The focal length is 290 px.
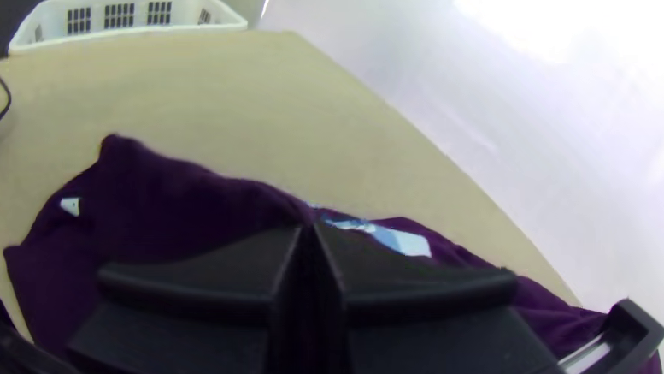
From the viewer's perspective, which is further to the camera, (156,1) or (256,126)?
(156,1)

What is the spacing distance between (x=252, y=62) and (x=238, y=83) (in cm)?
8.6

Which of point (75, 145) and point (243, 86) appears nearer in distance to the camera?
point (75, 145)

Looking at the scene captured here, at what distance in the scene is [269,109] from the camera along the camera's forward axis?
39.5cm

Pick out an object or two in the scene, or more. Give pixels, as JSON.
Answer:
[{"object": "dark t-shirt", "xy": [156, 202]}]

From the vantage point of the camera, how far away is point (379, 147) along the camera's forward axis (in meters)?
0.43

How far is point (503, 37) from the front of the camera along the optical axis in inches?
17.48

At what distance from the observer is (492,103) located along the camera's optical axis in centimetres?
50.9

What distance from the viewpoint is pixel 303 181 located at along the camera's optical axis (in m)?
0.32

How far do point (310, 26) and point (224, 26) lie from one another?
348 millimetres

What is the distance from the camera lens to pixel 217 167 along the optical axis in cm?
28.8

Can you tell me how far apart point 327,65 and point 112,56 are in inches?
16.77

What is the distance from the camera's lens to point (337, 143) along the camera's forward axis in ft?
1.30

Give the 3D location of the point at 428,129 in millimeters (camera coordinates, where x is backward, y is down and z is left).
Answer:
(-634, -125, -221)

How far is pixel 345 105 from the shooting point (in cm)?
48.0

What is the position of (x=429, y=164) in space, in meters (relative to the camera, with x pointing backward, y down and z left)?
(-0.449, -0.032, -0.155)

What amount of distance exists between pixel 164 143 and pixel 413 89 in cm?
54.0

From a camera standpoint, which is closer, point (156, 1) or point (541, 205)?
point (541, 205)
